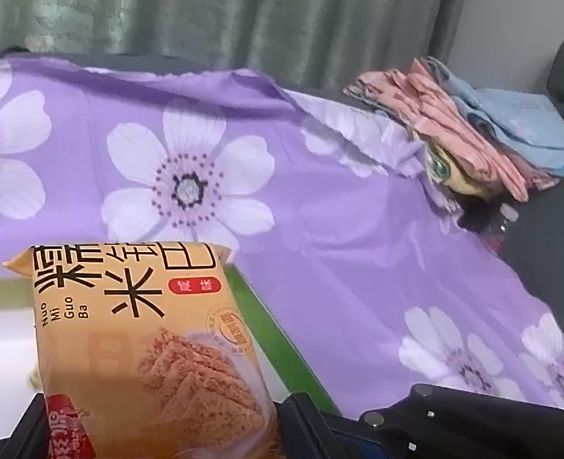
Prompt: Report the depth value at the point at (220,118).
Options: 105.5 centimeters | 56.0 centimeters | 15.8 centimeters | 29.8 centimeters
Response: 56.0 centimeters

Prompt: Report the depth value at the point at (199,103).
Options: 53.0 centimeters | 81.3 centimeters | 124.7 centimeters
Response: 53.0 centimeters

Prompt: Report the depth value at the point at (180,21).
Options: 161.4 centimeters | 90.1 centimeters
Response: 90.1 centimeters

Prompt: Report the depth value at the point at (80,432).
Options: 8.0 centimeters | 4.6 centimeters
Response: 8.0 centimeters

